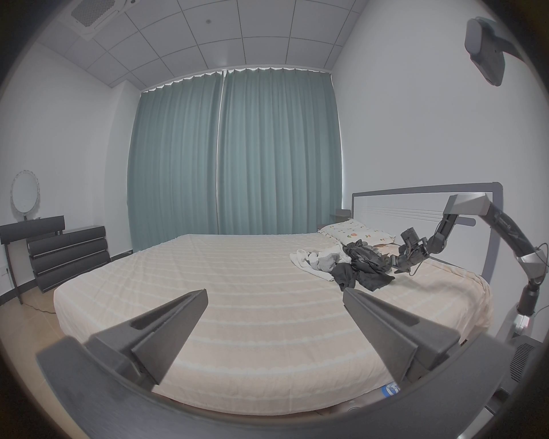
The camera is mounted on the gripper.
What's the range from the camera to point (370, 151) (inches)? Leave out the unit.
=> 49.0
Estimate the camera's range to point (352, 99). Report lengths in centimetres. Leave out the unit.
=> 137.6
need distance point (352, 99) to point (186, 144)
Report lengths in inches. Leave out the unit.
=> 89.9
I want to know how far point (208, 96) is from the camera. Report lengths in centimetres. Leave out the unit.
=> 170.9
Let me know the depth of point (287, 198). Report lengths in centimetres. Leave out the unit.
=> 193.6
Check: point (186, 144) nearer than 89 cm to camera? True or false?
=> false
